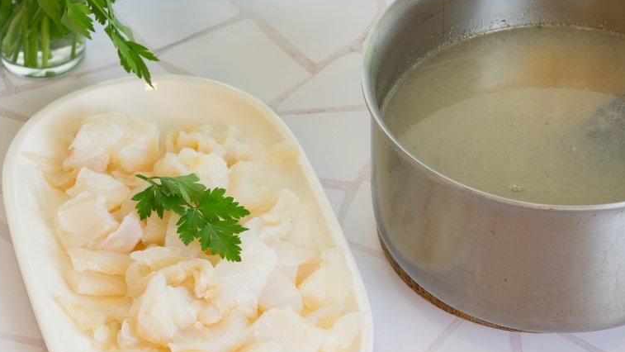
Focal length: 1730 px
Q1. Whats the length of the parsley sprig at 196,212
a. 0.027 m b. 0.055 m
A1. b. 0.055 m

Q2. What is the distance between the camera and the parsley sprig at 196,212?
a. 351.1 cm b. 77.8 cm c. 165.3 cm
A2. b. 77.8 cm

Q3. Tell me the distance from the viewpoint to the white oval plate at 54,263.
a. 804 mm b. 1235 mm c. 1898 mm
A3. a. 804 mm

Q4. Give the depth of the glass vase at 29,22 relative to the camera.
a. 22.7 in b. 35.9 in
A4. b. 35.9 in

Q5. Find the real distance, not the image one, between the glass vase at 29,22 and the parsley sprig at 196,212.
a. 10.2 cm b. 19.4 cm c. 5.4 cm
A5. b. 19.4 cm

